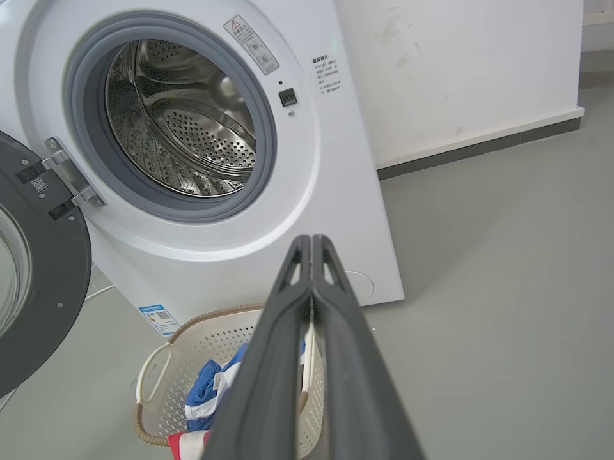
The surface at x=584, y=165 has a depth from the camera of eighty-six centimetres.
The estimated depth of the white wall near x=463, y=63 from the camera is ninety-two centimetres.
The estimated depth of the surface at x=437, y=273 from the camera is seventy-three centimetres.
Seen from the camera, the surface at x=533, y=364 lies at a depth of fifty-one centimetres.
Between the surface at x=415, y=38 and the surface at x=497, y=412, the greater distance from the camera belongs to the surface at x=415, y=38.
Looking through the camera, the surface at x=86, y=32 is about forty-two centimetres away.
From the lens, the surface at x=428, y=58 is about ninety-two centimetres away.
